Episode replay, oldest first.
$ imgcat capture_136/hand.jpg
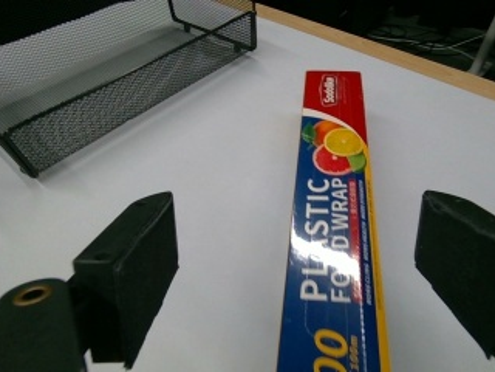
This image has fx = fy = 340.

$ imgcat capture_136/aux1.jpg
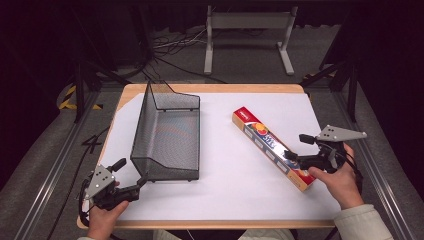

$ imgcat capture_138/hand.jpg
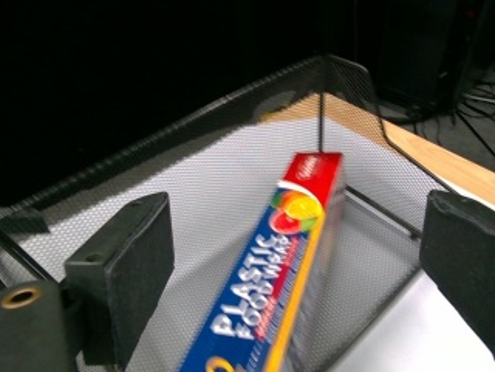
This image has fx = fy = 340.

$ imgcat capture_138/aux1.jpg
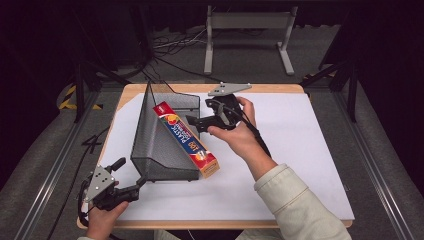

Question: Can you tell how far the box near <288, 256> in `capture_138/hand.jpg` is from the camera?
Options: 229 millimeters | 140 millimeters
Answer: 229 millimeters

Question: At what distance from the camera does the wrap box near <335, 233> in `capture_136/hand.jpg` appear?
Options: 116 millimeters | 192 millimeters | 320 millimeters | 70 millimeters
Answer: 192 millimeters

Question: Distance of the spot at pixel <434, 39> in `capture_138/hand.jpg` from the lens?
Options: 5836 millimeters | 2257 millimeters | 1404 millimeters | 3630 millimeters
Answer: 1404 millimeters

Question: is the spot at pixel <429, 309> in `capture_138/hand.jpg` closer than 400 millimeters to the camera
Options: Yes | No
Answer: Yes

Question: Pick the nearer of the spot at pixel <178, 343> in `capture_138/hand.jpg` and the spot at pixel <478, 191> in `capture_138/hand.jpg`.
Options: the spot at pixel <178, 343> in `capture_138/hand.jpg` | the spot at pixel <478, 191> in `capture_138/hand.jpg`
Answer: the spot at pixel <178, 343> in `capture_138/hand.jpg`

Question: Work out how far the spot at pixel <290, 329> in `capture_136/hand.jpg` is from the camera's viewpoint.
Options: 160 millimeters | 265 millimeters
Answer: 160 millimeters

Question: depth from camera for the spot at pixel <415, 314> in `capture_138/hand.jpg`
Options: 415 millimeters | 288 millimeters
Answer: 288 millimeters

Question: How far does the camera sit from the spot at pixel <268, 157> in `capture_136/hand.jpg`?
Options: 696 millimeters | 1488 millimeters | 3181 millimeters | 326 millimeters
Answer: 326 millimeters

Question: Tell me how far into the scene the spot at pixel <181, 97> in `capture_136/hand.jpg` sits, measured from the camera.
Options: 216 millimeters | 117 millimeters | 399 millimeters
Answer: 399 millimeters

